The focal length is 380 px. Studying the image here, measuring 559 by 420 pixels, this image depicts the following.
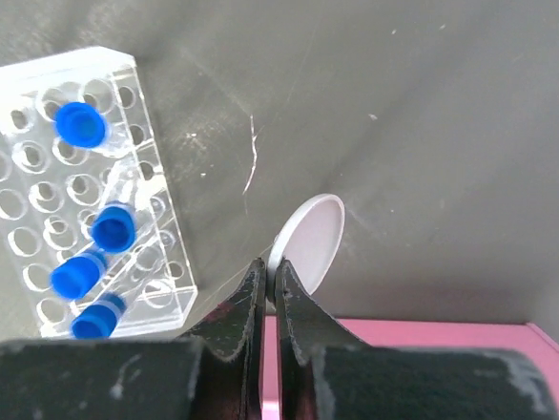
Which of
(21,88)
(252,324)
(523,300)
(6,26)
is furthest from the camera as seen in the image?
(523,300)

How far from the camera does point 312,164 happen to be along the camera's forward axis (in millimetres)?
197

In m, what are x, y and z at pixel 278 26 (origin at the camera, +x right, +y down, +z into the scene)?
(-0.001, -0.088, 0.179)

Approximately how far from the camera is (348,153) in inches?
7.67

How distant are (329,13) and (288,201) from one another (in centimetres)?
9.4

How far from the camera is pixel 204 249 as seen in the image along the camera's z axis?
0.211 meters

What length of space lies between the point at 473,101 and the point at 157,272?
17.7cm

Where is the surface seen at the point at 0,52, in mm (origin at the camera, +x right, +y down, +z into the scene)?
(-139, -78, 186)

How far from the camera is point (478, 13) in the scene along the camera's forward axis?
0.175 metres

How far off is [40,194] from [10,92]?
4.5 cm

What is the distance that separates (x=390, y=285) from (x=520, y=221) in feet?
0.258

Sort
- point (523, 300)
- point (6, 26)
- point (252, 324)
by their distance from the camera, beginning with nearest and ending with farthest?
point (252, 324) < point (6, 26) < point (523, 300)

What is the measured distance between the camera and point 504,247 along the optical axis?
20.6 centimetres

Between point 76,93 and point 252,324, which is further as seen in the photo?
point 76,93

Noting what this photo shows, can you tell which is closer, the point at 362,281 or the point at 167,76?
the point at 167,76

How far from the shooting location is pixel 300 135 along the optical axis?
19.3 centimetres

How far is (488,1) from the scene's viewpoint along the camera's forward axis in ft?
0.571

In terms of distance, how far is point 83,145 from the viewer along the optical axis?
0.112 m

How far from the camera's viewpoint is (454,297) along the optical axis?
0.215 metres

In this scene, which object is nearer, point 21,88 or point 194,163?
point 21,88

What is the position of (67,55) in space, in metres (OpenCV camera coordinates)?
(-0.087, -0.063, 0.153)

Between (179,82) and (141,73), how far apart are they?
20mm

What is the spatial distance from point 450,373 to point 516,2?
20.4cm
